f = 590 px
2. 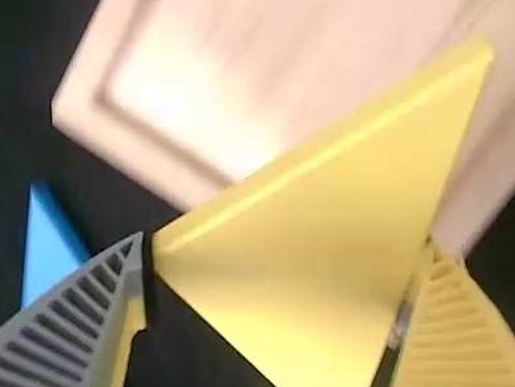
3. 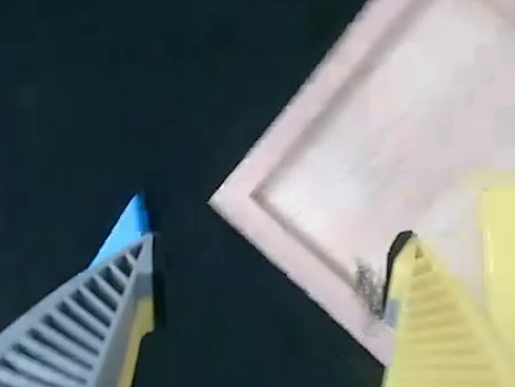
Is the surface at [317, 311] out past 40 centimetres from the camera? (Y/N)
N
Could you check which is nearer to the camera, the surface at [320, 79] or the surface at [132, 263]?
The surface at [132, 263] is closer.
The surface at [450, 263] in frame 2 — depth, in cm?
That's 12.0 centimetres.
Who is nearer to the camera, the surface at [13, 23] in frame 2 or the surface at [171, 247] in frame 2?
The surface at [171, 247] in frame 2, it seems.
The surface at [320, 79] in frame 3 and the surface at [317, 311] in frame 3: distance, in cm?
Around 8.0 centimetres.
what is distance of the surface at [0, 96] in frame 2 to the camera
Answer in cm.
It's 18.5 centimetres away.
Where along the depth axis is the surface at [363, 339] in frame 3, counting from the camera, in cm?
19.5 centimetres, roughly.
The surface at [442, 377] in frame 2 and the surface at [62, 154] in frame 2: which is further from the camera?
The surface at [62, 154] in frame 2, by depth.
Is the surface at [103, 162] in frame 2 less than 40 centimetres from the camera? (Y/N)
Y
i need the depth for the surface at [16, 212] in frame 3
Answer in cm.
Its depth is about 23.5 centimetres.
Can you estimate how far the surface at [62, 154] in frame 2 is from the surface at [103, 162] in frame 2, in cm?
approx 1.5 centimetres
